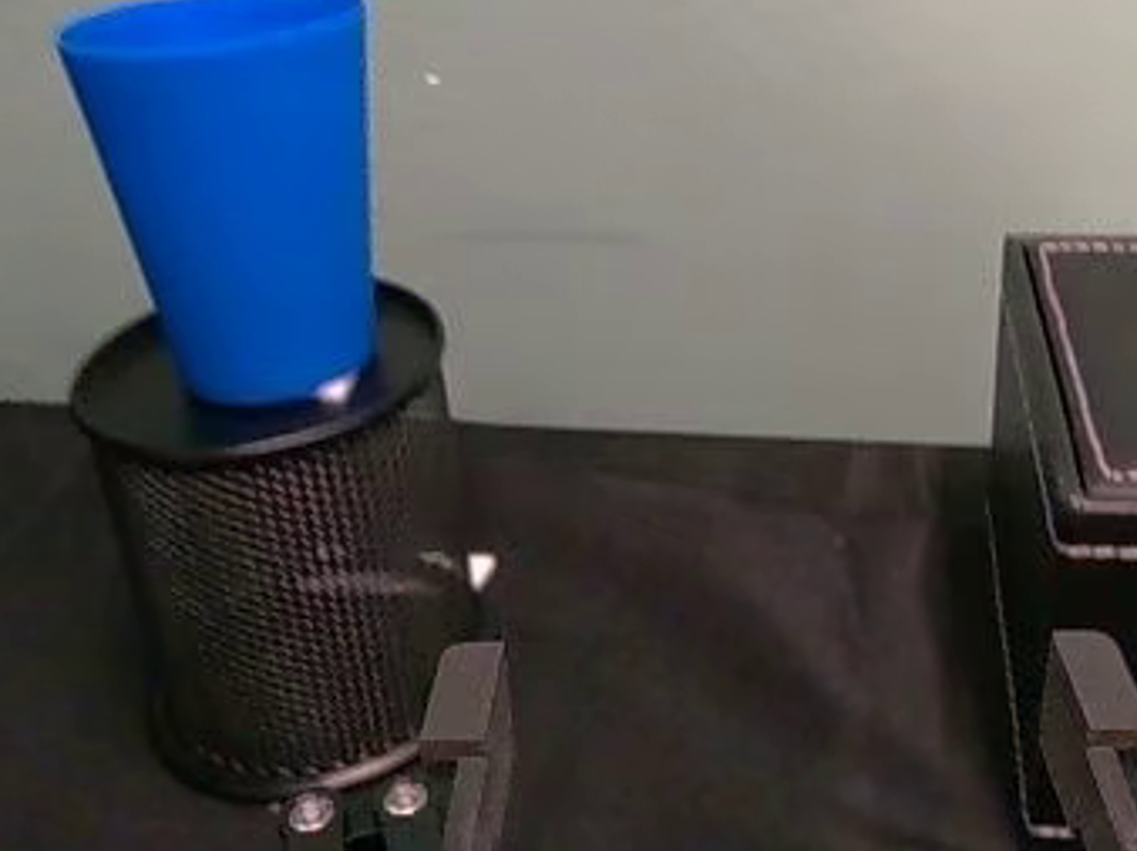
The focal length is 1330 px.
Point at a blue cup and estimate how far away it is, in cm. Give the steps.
Position in the image: (243, 186)
Endpoints: (117, 202), (372, 194)
Size in the image = √((372 - 117)² + (202 - 194)²) = 255 px
Actual size ≈ 5.1 cm
Depth = focal length × actual size / size in the image = 1330 × 5.1 / 255 = 26.6 cm
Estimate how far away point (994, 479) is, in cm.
37.9
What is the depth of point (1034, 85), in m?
0.645
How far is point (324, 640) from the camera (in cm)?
29.4
